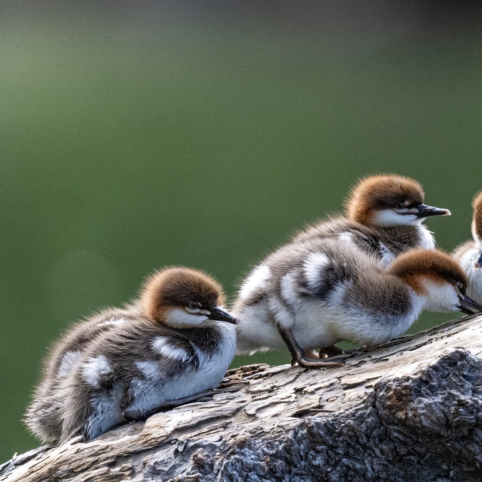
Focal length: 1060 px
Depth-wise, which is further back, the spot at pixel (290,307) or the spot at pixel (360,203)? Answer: The spot at pixel (360,203)
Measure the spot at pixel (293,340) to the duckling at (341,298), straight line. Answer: About 35mm
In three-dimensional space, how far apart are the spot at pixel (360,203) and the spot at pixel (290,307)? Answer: About 107mm
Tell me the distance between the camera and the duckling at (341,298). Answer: About 517mm
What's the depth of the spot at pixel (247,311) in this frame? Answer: About 540mm
